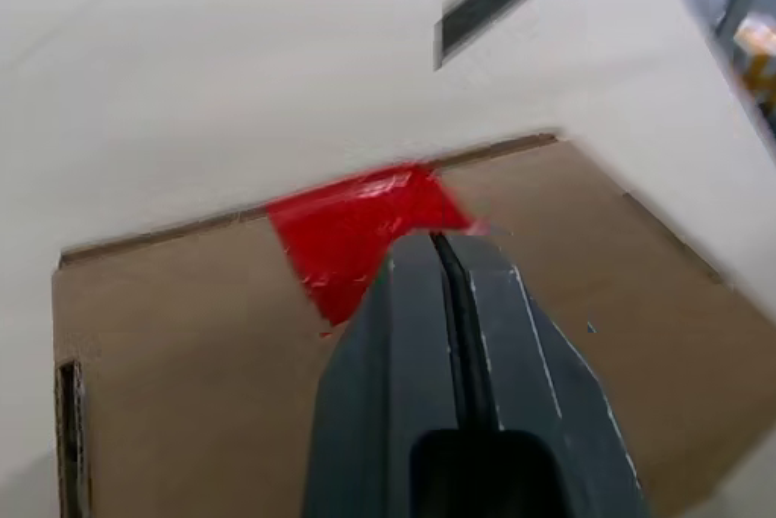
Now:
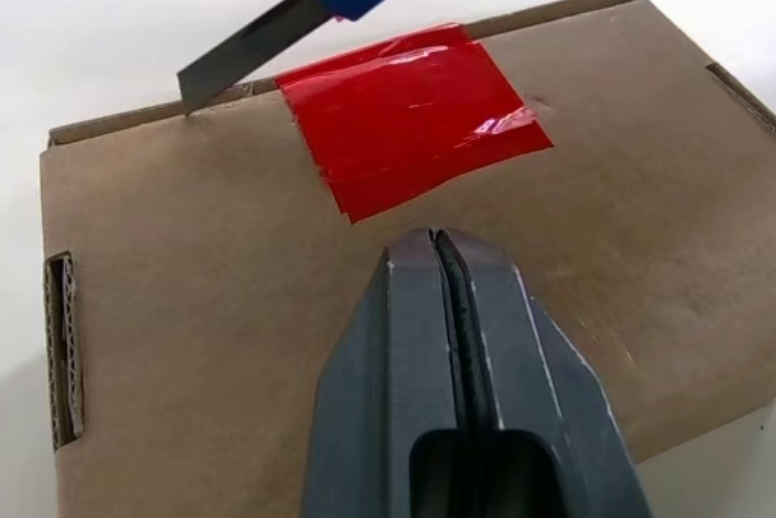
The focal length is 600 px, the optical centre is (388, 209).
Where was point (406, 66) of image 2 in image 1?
[374, 196]
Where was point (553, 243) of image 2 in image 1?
hidden
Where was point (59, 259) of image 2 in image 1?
[70, 365]
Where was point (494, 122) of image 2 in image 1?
hidden
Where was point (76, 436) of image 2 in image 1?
out of view
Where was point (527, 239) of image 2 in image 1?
hidden
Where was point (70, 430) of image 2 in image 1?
out of view
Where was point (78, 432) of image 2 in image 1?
out of view
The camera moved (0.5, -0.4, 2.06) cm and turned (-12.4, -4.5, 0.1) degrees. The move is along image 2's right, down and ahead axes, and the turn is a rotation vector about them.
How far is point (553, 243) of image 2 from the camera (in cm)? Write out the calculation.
Same point in image 1: hidden, so can't triangulate
Depth ≈ 11.1 cm
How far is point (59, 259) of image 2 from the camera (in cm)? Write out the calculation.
Same point in image 1: (70, 365)
Lens distortion: small
Without the rotation = (70, 365) rotated by (12.4, 4.5, -0.1) degrees = (137, 229)
Disparity in x = 137 − 59 = 78 px
Pixels from centre = 137 − 388 = -251 px
Depth = (focal length × move right − pixels from centre × move ahead) / disparity = (600 × 0.5 − (-251) × 2.06) / 78 = (300 − (-517.06)) / 78 = 817.06 / 78 = 10.5 cm
